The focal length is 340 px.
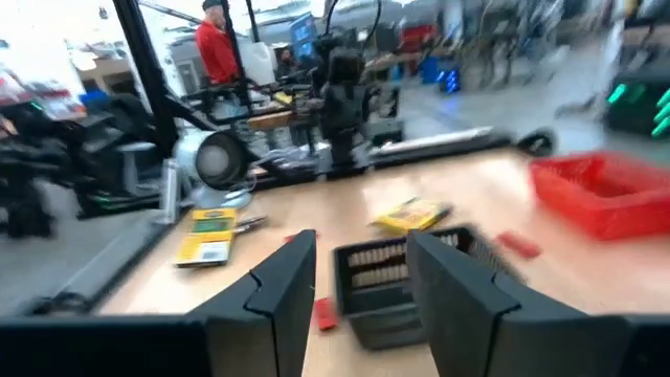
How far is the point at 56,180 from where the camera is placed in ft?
2.507

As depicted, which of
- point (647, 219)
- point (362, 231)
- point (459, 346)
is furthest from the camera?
point (362, 231)

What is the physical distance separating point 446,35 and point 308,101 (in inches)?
221.41

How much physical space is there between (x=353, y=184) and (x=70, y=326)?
66.8 centimetres

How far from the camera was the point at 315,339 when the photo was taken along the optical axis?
0.324 m

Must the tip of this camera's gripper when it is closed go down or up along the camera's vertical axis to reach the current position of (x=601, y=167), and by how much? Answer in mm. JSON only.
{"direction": "up", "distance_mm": 45}

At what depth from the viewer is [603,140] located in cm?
303.8

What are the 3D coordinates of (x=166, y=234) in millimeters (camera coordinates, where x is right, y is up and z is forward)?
(-316, -91, 643)

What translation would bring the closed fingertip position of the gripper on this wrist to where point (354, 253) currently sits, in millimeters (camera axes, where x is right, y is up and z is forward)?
(12, -55, 261)

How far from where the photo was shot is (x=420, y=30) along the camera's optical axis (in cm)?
539.0

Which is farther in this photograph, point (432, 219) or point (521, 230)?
point (432, 219)

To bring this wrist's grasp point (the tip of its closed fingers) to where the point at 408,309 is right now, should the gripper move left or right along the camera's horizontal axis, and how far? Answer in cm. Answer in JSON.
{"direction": "right", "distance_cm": 5.0}

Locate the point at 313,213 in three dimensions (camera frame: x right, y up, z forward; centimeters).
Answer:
(-3.6, -4.8, 60.5)

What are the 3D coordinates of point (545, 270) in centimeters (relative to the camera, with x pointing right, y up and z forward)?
(22.2, -8.9, 35.3)

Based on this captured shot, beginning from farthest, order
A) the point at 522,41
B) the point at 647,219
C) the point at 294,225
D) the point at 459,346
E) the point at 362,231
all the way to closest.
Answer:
the point at 522,41
the point at 294,225
the point at 362,231
the point at 647,219
the point at 459,346

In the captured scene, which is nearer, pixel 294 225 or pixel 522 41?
pixel 294 225

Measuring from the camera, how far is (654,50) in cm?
306.9

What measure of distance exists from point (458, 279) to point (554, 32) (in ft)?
20.220

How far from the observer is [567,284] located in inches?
12.92

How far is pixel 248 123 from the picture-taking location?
6.694 ft

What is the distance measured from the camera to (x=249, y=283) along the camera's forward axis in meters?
0.069

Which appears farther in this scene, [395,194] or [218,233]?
[395,194]

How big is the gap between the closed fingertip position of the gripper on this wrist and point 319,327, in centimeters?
25.9

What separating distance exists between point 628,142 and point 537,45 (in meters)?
2.827

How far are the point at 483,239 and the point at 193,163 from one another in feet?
1.583

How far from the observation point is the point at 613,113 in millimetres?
3129

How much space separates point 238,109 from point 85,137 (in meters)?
1.492
